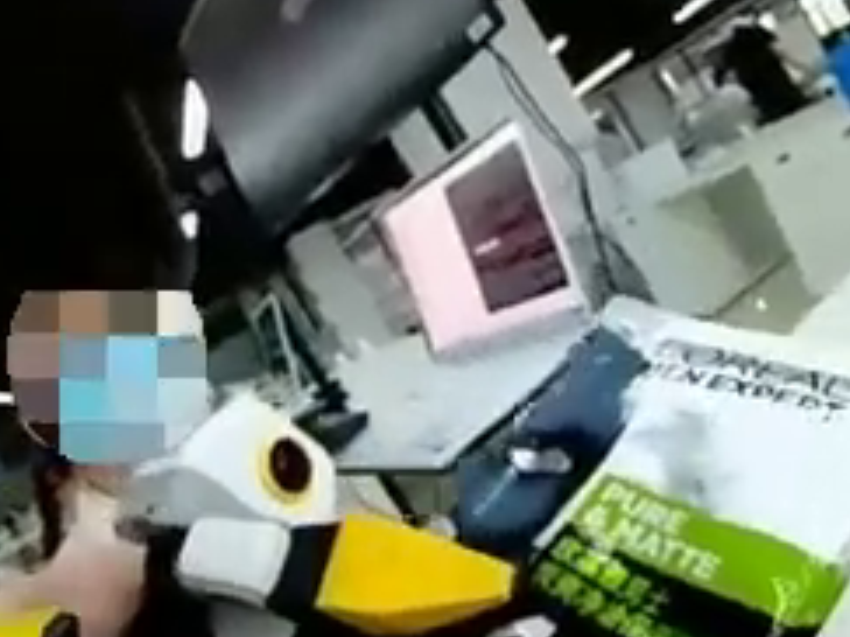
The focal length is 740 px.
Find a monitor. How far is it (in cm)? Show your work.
Position in the image: (480, 253)
Edge pixels: (446, 167), (511, 333)
Apparent span = sqrt((511 - 446)^2 + (333 - 167)^2) = 178 px
True span ≈ 22.0 cm
Distance from the camera = focal length * true span / apparent span = 740 * 22.0 / 178 = 91.5 cm
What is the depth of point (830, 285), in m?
3.003
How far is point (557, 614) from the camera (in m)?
0.159
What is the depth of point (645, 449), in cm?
18.4
